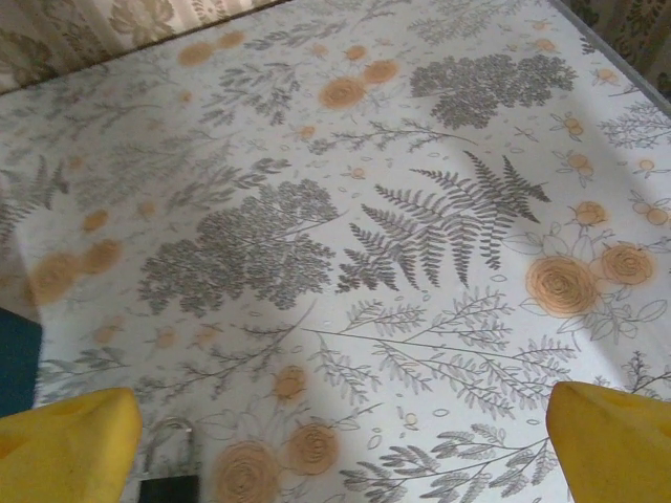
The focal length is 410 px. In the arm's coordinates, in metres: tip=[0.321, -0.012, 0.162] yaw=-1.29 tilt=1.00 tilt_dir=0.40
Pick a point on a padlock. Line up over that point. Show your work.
Padlock: at (178, 487)
Where the gripper would land: (391, 461)
Gap right in the picture ≈ -0.114 m
Gap up in the picture ≈ -0.011 m
Picture right, in the arm's axes = (cos(yaw), sin(yaw)) = (cos(-1.29), sin(-1.29)) = (0.277, -0.961)
Picture up, in the arm's axes = (-sin(yaw), cos(yaw)) = (0.961, 0.277)
Move = gap right × picture right + gap up × picture up = -0.114 × (0.277, -0.961) + (-0.011) × (0.961, 0.277) = (-0.042, 0.107) m
New position = tip + move = (0.321, -0.012) + (-0.042, 0.107) = (0.279, 0.095) m
Distance to move = √((-0.042)² + 0.107²) = 0.115 m
Lined up to begin with (within 0.02 m)? 0.115 ≥ 0.02, so no
